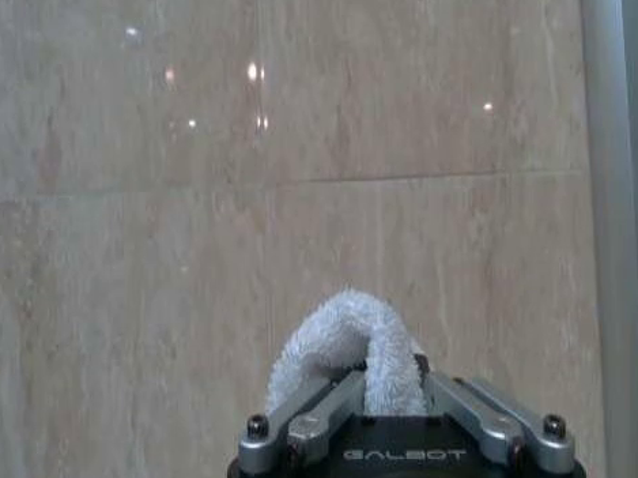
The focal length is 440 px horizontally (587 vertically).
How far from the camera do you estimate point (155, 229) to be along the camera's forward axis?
0.322 m

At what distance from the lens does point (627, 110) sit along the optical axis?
0.306m

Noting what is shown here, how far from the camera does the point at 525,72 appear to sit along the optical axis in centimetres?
33.3

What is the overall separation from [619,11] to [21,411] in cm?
48.0

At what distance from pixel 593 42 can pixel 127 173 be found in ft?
1.186

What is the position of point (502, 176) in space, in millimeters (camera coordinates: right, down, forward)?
(143, -37, 329)

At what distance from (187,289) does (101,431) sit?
90 millimetres

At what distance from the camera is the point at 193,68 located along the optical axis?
326 mm

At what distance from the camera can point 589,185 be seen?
33.0 cm

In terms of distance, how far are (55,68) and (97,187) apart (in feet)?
0.225

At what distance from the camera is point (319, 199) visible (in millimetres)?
326

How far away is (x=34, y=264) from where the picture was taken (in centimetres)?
32.0

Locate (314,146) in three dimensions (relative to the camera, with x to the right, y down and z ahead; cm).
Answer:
(-0.2, -5.2, 32.7)

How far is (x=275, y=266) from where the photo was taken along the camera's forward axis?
323 mm

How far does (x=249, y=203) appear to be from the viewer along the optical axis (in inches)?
12.78

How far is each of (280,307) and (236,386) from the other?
51 millimetres

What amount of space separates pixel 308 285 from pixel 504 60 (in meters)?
0.202

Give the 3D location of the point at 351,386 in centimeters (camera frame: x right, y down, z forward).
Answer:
(1.2, 4.0, 16.2)
